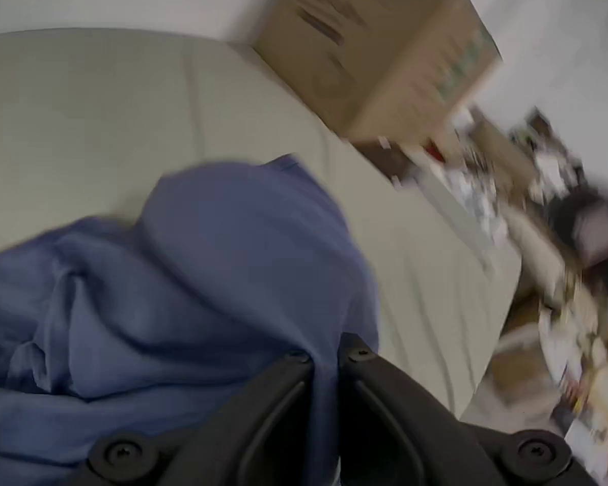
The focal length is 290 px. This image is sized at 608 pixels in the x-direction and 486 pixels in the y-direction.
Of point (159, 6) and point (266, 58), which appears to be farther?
point (266, 58)

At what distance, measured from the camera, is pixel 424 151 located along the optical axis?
40.45 inches

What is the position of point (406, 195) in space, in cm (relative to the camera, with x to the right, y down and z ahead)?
(25.3, -11.8, 68.3)

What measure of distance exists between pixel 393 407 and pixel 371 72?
0.69 m

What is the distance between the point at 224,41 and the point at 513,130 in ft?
8.52

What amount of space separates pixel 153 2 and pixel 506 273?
1.33m

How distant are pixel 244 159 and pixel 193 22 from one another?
2.194 feet

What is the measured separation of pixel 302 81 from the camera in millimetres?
734

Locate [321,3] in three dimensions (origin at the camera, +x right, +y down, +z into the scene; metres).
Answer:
(0.033, -0.671, 0.626)

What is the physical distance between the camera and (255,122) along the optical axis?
22.24 inches

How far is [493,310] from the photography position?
1.805ft

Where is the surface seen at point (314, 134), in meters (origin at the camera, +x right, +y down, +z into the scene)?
(0.022, -0.258, 0.657)

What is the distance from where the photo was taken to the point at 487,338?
18.82 inches

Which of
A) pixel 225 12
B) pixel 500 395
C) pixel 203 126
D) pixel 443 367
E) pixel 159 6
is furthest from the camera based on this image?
pixel 500 395

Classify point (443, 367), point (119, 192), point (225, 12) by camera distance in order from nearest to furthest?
point (119, 192), point (443, 367), point (225, 12)

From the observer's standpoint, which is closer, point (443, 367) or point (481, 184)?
point (443, 367)

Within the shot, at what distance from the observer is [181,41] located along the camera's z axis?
680 millimetres

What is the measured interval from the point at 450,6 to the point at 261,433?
757mm

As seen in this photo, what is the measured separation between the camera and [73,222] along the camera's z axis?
259 mm

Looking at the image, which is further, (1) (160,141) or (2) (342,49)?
(2) (342,49)

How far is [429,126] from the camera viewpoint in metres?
0.93

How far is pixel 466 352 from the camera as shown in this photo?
42.5 centimetres

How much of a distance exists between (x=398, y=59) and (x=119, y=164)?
59.3cm
